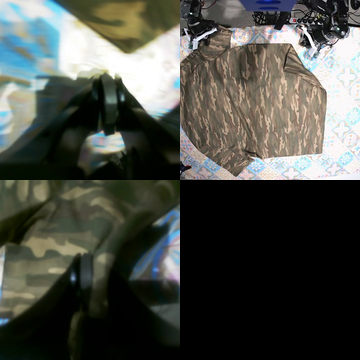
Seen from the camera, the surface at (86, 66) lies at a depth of 11.7 cm.
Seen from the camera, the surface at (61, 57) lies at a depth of 11.1 cm.
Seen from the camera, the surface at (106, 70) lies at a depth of 12.0 cm.
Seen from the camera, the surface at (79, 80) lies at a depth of 11.7 cm.
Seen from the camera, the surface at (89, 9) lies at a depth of 11.0 cm.
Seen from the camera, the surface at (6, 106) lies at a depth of 10.9 cm.
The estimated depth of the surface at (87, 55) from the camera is 11.5 cm.
